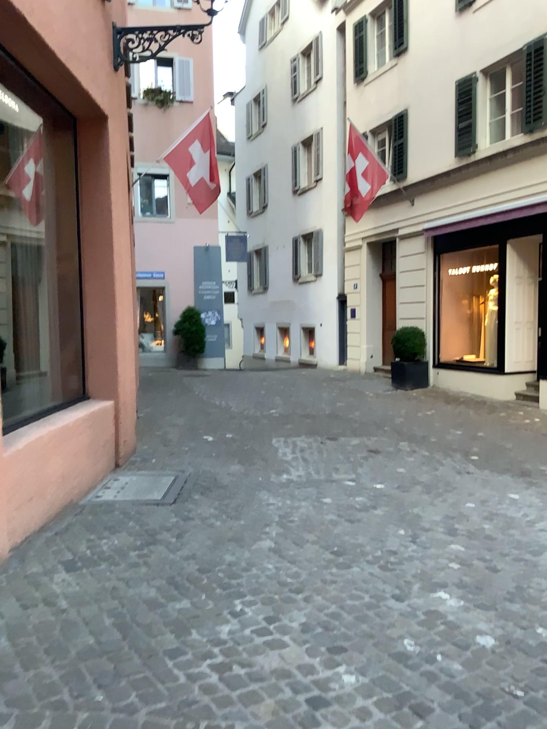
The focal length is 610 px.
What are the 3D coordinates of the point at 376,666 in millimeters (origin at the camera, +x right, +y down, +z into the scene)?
(413, 1234, 2418)

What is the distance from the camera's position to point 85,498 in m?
4.59

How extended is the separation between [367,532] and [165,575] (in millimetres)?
1461

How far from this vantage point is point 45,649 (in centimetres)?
241

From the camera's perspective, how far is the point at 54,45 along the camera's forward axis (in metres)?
4.27

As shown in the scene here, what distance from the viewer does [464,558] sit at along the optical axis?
3.71 m

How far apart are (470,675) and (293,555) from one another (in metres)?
1.33

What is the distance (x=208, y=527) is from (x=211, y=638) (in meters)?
1.43

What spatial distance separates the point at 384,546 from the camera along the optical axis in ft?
12.4

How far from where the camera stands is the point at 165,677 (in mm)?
2252

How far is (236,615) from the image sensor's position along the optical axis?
9.13 ft

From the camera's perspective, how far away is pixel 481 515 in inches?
182

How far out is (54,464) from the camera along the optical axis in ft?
13.6

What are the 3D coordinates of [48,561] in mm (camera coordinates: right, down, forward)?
(-1225, 1119, 3324)

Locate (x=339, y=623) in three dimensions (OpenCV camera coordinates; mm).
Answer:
(302, 1212, 2754)
